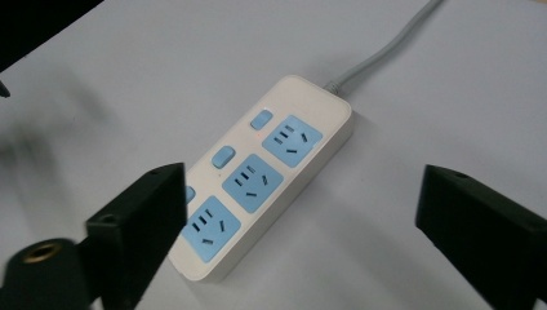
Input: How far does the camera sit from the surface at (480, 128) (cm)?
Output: The surface at (480, 128) sits about 20.5 cm away.
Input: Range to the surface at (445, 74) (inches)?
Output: Maybe 9.1 in.
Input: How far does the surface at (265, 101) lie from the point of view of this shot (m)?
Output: Its depth is about 0.231 m.
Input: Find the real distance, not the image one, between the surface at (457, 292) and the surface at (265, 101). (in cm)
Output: Approximately 18.3 cm.
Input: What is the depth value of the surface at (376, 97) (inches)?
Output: Approximately 9.5 in.
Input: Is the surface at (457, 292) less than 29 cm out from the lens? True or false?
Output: True
